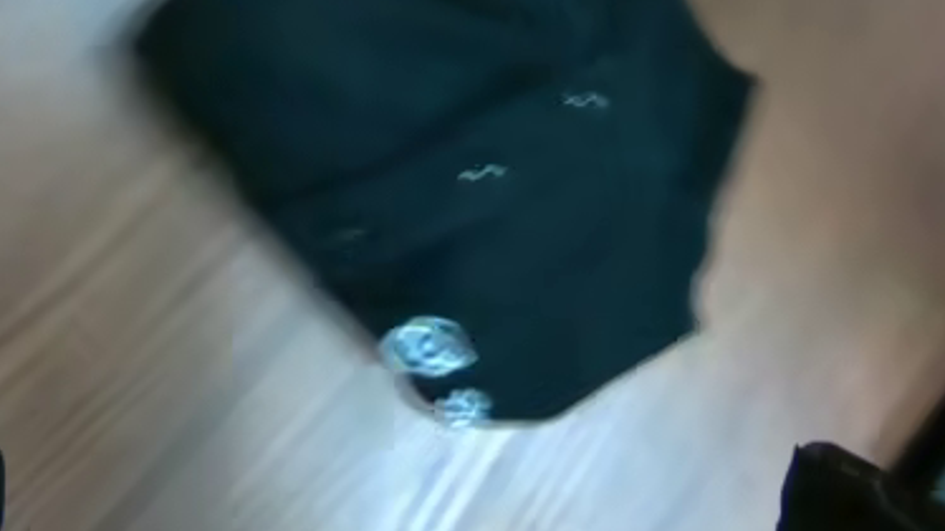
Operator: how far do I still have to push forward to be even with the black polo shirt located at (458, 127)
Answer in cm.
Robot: 15.8
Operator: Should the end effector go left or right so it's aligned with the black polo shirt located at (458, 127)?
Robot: right
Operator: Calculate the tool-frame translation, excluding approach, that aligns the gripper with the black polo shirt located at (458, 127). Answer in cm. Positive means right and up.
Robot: [1.9, -2.3]
